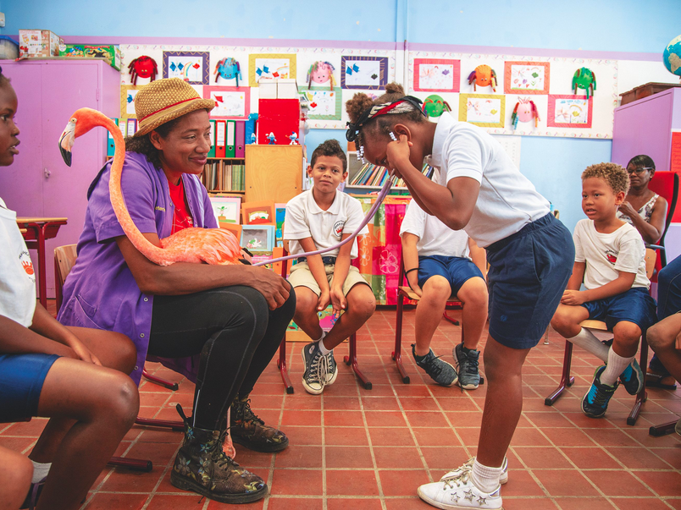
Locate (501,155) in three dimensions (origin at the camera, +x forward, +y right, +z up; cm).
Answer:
(136, 49, 31)

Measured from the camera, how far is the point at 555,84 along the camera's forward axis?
16.0ft

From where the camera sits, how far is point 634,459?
5.47 ft

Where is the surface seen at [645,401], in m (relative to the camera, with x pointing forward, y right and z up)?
(2.23, 1.51, -0.73)

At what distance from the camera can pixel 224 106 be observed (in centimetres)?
476

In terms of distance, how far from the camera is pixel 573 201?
5.01 metres

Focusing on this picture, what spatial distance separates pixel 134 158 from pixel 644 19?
5.81 m

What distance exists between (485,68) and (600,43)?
1312 mm

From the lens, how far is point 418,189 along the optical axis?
1.21m

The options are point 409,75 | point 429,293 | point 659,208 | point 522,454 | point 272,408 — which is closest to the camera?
point 522,454

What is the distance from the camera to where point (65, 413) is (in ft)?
2.97

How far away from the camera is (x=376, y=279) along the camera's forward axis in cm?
406

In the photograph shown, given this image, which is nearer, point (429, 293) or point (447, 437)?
point (447, 437)

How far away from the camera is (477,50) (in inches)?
190

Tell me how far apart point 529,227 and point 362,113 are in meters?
0.64

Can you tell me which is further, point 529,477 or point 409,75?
point 409,75

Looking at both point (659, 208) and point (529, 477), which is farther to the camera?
point (659, 208)

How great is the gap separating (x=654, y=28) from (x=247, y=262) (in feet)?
18.4

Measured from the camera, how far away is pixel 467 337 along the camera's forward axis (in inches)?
94.3

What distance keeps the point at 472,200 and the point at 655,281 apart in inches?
91.4

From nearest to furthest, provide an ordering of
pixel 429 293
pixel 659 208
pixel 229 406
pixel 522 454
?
pixel 229 406
pixel 522 454
pixel 429 293
pixel 659 208

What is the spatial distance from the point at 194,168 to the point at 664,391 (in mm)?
2622

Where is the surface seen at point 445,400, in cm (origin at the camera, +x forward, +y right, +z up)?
(216, 51, -71)
